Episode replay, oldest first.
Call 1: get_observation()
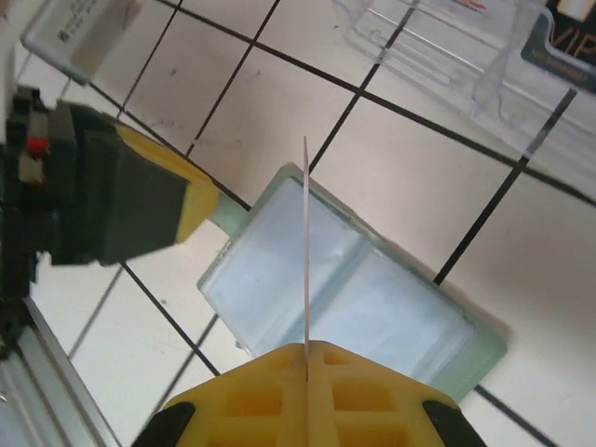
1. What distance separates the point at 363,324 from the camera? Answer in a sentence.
The camera is separated from the point at 363,324 by 7.9 inches.
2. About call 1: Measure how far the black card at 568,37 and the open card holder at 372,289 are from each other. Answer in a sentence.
Going straight from the black card at 568,37 to the open card holder at 372,289 covers 5.4 inches.
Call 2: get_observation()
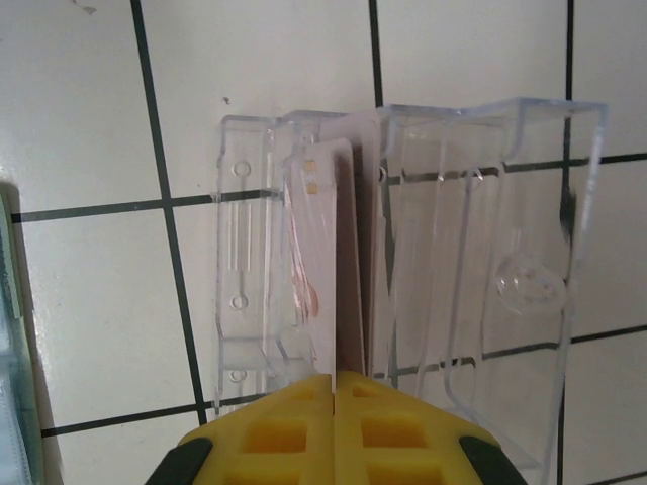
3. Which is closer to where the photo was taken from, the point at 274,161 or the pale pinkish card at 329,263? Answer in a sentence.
Between the pale pinkish card at 329,263 and the point at 274,161, the nearer to the camera turns out to be the pale pinkish card at 329,263.
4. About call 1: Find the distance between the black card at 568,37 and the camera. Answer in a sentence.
The depth of the black card at 568,37 is 5.4 inches.
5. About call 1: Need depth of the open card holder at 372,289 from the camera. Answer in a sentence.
Relative to the camera, the open card holder at 372,289 sits at a depth of 7.9 inches.
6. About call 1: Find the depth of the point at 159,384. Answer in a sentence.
The photo places the point at 159,384 at a depth of 10.3 inches.
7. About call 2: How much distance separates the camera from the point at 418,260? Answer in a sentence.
The point at 418,260 lies at roughly 7.9 inches from the camera.
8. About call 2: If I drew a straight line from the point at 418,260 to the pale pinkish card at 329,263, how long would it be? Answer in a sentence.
A string stretched from the point at 418,260 to the pale pinkish card at 329,263 would measure 5.0 inches.
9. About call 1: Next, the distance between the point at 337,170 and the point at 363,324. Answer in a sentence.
From the point at 337,170 to the point at 363,324 it is 3.6 inches.
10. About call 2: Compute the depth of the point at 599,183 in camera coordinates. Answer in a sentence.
The z-distance from the camera to the point at 599,183 is 8.3 inches.
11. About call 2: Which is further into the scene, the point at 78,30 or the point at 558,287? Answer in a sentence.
Looking at the point at 78,30 and the point at 558,287, the one further back is the point at 558,287.
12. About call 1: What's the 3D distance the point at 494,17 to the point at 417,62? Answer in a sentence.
The estimated distance from the point at 417,62 to the point at 494,17 is 1.7 inches.
